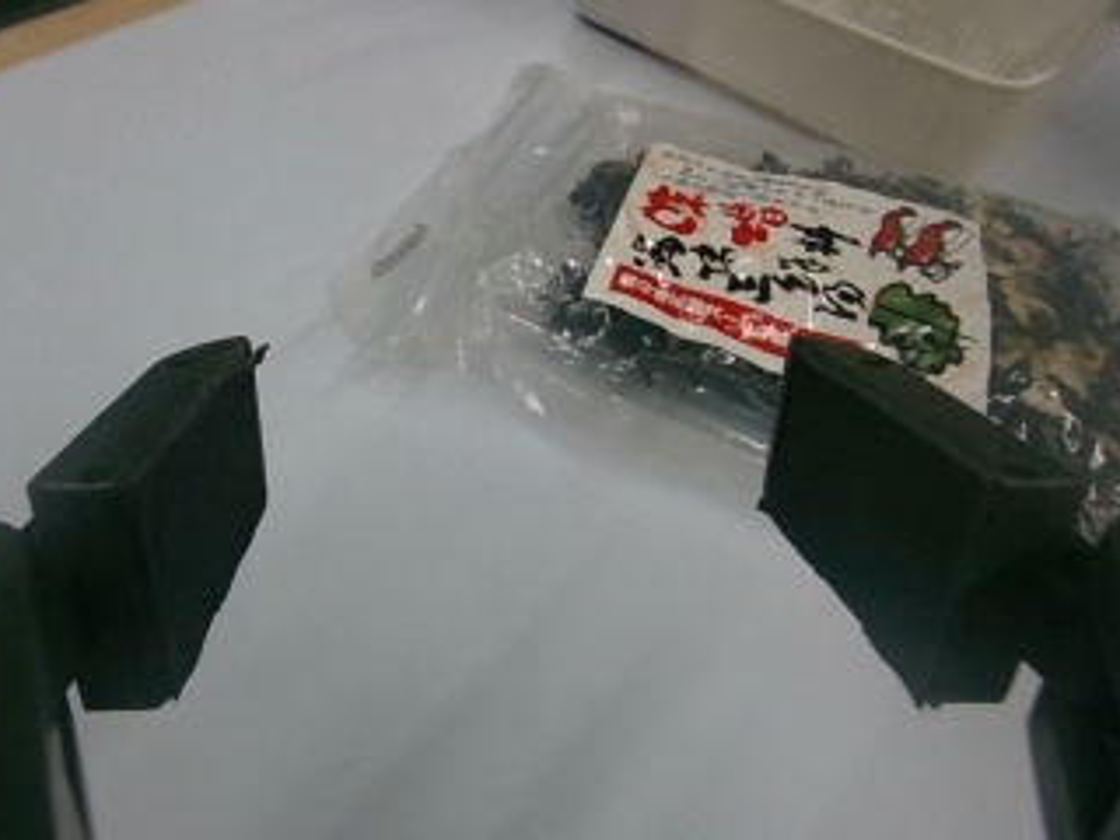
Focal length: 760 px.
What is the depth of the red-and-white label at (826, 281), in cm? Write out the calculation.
Physical size ≈ 12.0 cm
Edges: (609, 232), (988, 319)
Size in the image = sqrt((988 - 609)^2 + (319 - 232)^2) = 389 px
Depth = focal length * physical size / size in the image = 760 * 12.0 / 389 = 23.4 cm
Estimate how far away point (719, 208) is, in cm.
27.0
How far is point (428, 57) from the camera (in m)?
0.366
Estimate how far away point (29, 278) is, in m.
0.264
